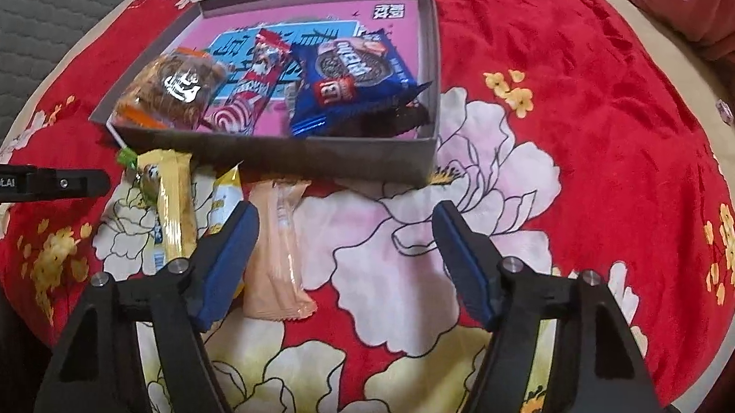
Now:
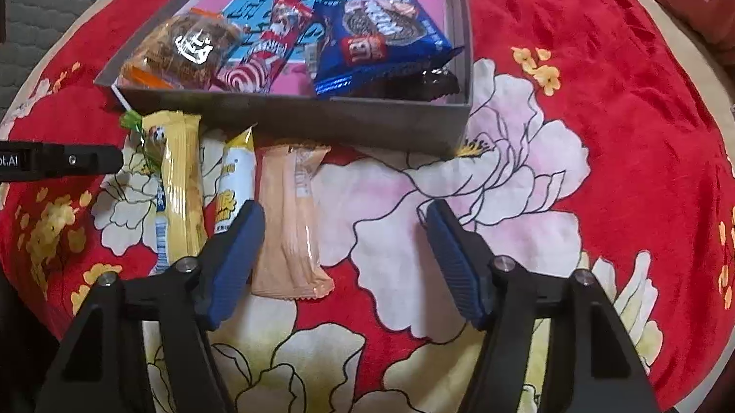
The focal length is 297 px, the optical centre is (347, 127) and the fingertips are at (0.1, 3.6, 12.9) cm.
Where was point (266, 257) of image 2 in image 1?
[255, 283]
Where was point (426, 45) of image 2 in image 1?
[392, 84]
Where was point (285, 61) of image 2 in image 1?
[268, 99]
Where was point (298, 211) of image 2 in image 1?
[282, 241]
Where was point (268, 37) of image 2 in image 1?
[251, 78]
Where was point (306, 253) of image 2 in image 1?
[289, 279]
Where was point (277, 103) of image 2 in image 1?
[261, 141]
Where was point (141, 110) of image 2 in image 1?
[136, 147]
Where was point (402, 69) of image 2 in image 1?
[373, 107]
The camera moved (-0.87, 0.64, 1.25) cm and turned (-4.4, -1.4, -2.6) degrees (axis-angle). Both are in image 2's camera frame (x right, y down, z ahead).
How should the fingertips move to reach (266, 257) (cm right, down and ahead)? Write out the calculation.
In image 1: (255, 283)
Lens distortion: too large to triangulate
Depth ~ 11.1 cm
Right of the camera ~ -3.3 cm
Down from the camera ~ 5.4 cm
From the fingertips = (right, down, depth) - fingertips = (-3.3, 5.4, 11.1) - (0.1, 3.6, 12.9) = (-3.4, 1.8, -1.8) cm
Would the fingertips close on that exact spot? maybe
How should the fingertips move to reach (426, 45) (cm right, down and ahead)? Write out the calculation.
In image 1: (392, 84)
Lens distortion: too large to triangulate
Depth ~ 12.6 cm
Right of the camera ~ 3.5 cm
Down from the camera ~ -3.7 cm
From the fingertips = (right, down, depth) - fingertips = (3.5, -3.7, 12.6) - (0.1, 3.6, 12.9) = (3.4, -7.3, -0.3) cm
Would the fingertips close on that exact spot? no
